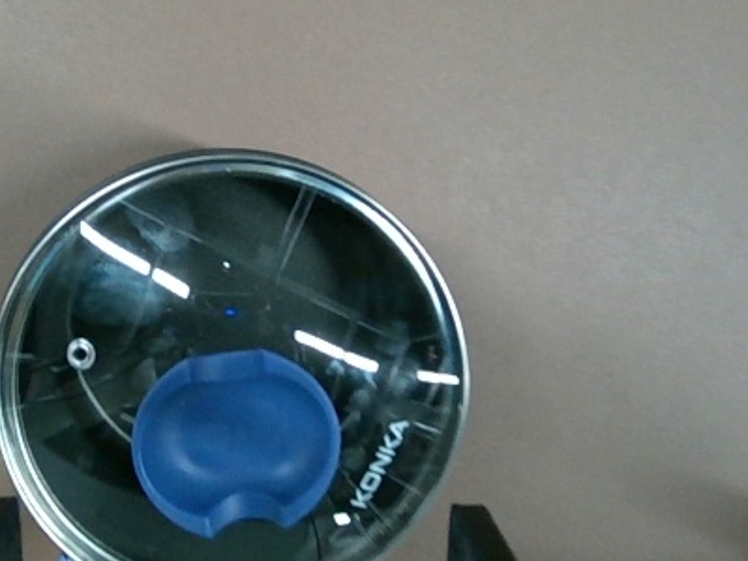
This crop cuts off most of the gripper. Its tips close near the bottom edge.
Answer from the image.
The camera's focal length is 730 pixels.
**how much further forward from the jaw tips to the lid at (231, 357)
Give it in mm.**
Still 50 mm.

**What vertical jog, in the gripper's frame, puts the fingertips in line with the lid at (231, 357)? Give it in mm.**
It's 33 mm up in the gripper's frame.

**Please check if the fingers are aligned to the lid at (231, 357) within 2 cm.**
no

